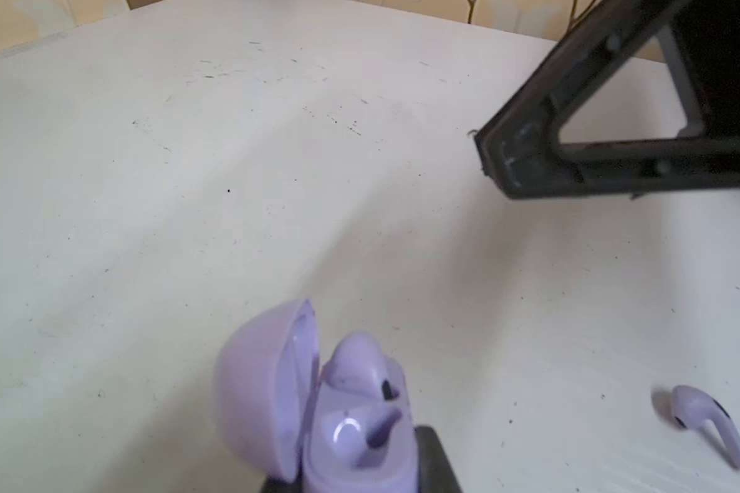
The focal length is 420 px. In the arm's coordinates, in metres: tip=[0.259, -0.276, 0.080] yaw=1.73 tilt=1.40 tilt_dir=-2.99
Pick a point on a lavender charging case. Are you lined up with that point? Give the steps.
Lavender charging case: pixel (297, 422)
Where the gripper would land, going straight down: (362, 448)
Error right in the image ≈ -0.014 m
Error up in the image ≈ -0.001 m
Image right, in the arm's axes = (cos(yaw), sin(yaw)) = (cos(1.73), sin(1.73)) = (-0.159, 0.987)
Image up, in the arm's axes = (-sin(yaw), cos(yaw)) = (-0.987, -0.159)
Move = error right * image right + error up * image up = -0.014 * (-0.159, 0.987) + (-0.001) * (-0.987, -0.159) = (0.003, -0.014) m
Target = tip + move = (0.259, -0.276) + (0.003, -0.014) = (0.262, -0.290) m
Length of the move = sqrt(0.003^2 + (-0.014)^2) = 0.014 m
Lined up (within 0.02 m)? 0.014 < 0.02, so yes
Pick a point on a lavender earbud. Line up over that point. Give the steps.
Lavender earbud: pixel (692, 407)
Where the gripper would land, going straight down: (362, 448)
Error right in the image ≈ 0.137 m
Error up in the image ≈ 0.047 m
Image right, in the arm's axes = (cos(yaw), sin(yaw)) = (cos(1.73), sin(1.73)) = (-0.159, 0.987)
Image up, in the arm's axes = (-sin(yaw), cos(yaw)) = (-0.987, -0.159)
Move = error right * image right + error up * image up = 0.137 * (-0.159, 0.987) + 0.047 * (-0.987, -0.159) = (-0.068, 0.128) m
Target = tip + move = (0.259, -0.276) + (-0.068, 0.128) = (0.191, -0.148) m
Length of the move = sqrt((-0.068)^2 + 0.128^2) = 0.145 m
Already lined up (within 0.02 m)? 0.145 >= 0.02, so no
